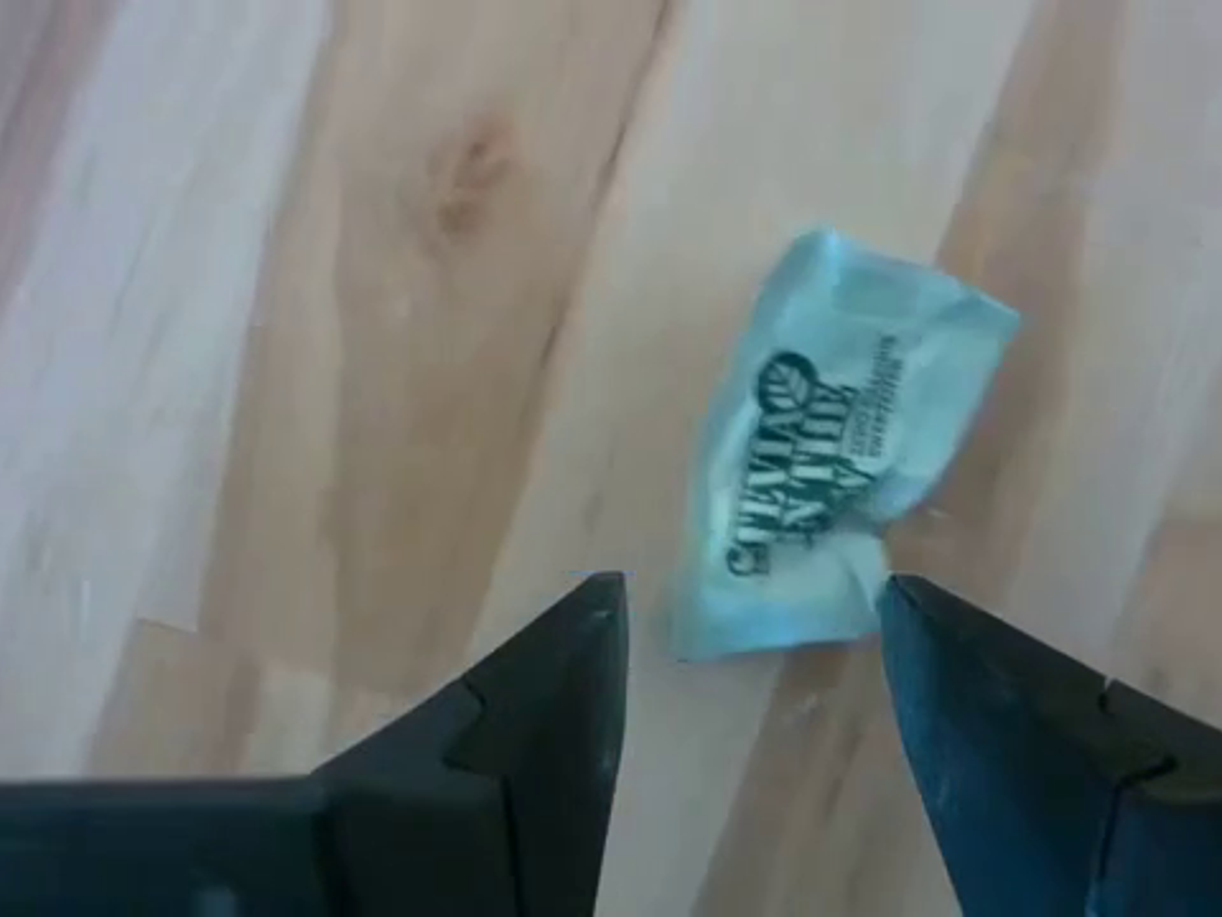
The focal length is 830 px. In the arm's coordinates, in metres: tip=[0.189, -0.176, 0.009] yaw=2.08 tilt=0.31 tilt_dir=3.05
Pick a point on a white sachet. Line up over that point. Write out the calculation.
White sachet: pixel (871, 345)
Going straight down, the gripper lands at: (760, 610)
Offset right in the picture ≈ 0.014 m
Offset up in the picture ≈ 0.035 m
Picture right, in the arm's axes = (cos(yaw), sin(yaw)) = (cos(2.08), sin(2.08)) = (-0.487, 0.873)
Picture up, in the arm's axes = (-sin(yaw), cos(yaw)) = (-0.873, -0.487)
Move = offset right × picture right + offset up × picture up = 0.014 × (-0.487, 0.873) + 0.035 × (-0.873, -0.487) = (-0.037, -0.005) m
Goal = tip + move = (0.189, -0.176) + (-0.037, -0.005) = (0.152, -0.181) m
Distance to move = √((-0.037)² + (-0.005)²) = 0.037 m
Already lined up (within 0.02 m)? 0.037 ≥ 0.02, so no
